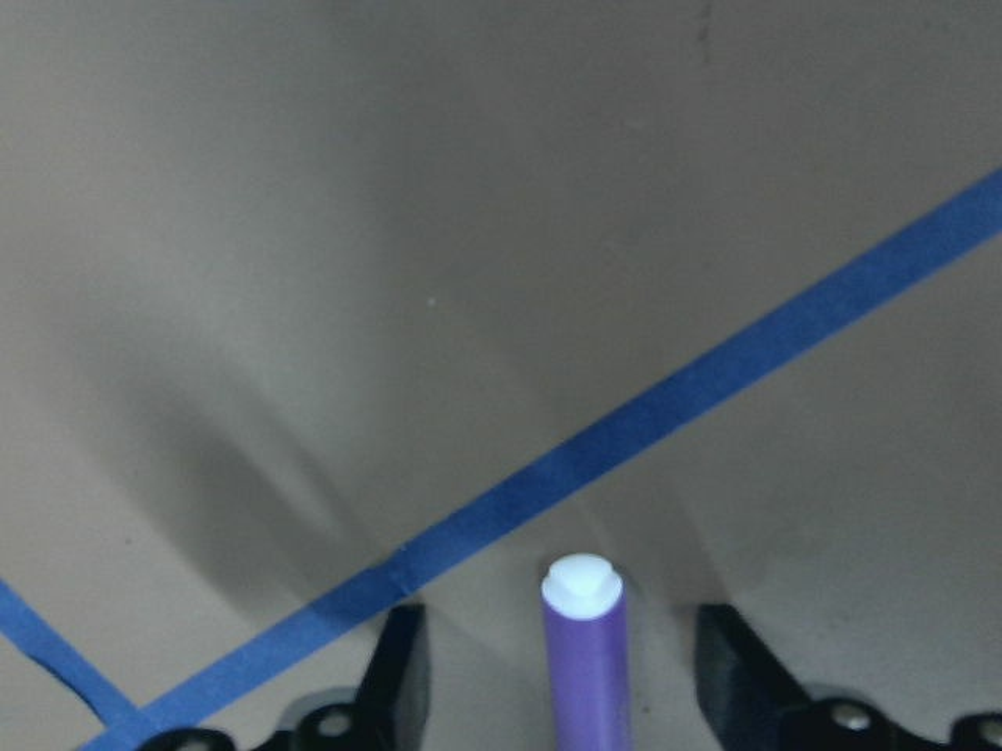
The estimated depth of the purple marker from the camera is 13.1 centimetres.
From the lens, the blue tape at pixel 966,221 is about 12.1 centimetres away.
